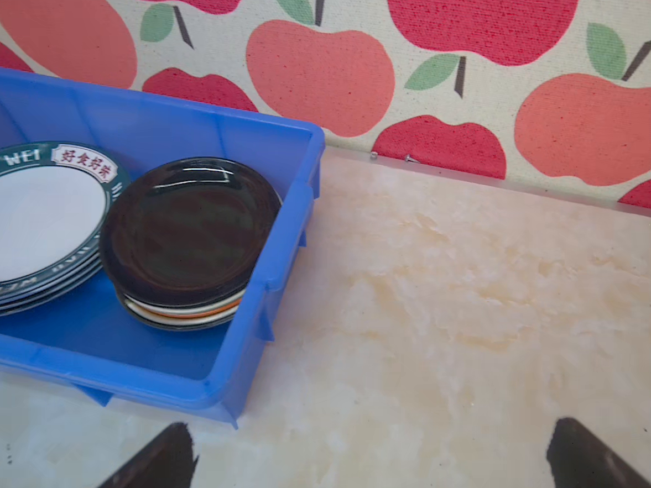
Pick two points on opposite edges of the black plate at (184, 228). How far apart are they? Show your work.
True span ~ 15.6 cm
Opposite edges: (146, 322), (217, 157)
Span in the image = sqrt((217 - 146)**2 + (322 - 157)**2) = 180 px
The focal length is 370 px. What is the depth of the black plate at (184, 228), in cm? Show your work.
Distance = focal length * true span / span in the image = 370 * 15.6 / 180 = 32.1 cm
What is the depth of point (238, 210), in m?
0.352
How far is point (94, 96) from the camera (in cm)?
36.3
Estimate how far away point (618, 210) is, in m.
0.493
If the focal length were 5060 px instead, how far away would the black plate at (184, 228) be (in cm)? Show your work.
Distance = focal length * true span / span in the image = 5060 * 15.6 / 180 = 438.5 cm
